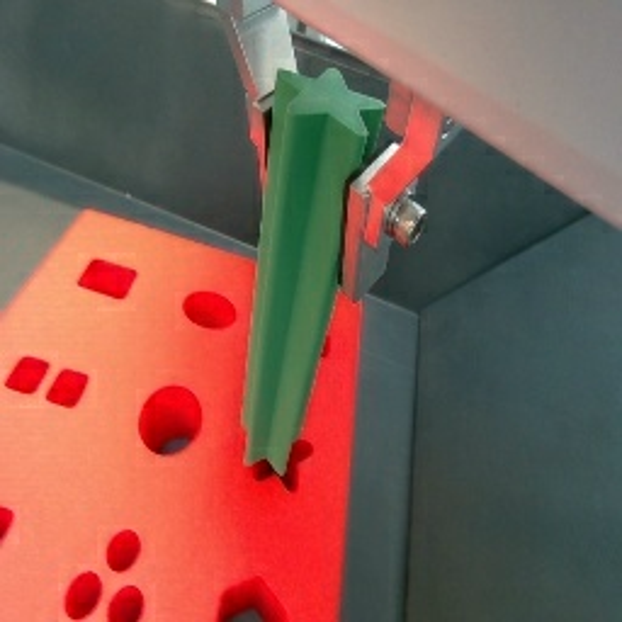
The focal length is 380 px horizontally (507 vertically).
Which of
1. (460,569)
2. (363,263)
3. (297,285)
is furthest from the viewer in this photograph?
(460,569)

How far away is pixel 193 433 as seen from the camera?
252mm

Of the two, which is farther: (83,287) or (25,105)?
(25,105)

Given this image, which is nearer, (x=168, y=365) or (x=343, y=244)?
(x=343, y=244)

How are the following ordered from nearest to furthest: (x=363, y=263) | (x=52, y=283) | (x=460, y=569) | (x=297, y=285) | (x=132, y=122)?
(x=363, y=263)
(x=297, y=285)
(x=460, y=569)
(x=52, y=283)
(x=132, y=122)

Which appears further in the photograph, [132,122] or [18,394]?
[132,122]

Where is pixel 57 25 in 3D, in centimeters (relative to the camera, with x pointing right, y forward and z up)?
(-22.7, 34.5, 19.7)

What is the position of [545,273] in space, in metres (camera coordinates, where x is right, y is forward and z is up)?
(0.190, 0.296, 0.022)

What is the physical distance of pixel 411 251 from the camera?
0.35m

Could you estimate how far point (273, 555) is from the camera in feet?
0.64

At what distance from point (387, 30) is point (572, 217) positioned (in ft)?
1.03

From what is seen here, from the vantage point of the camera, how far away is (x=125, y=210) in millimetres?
385

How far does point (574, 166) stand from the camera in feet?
0.21

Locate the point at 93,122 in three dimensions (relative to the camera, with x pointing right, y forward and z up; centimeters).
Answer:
(-20.9, 37.4, 14.0)

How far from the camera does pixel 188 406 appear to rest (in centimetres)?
24.2

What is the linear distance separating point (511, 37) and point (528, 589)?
215 millimetres

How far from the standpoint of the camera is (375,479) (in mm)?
280

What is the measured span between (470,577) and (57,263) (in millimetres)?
312

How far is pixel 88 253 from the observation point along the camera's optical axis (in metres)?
0.28

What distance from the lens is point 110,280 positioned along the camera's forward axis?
0.28 metres

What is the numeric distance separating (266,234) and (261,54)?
0.04m

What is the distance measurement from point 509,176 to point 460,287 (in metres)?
0.08

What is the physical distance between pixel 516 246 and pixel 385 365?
139 millimetres
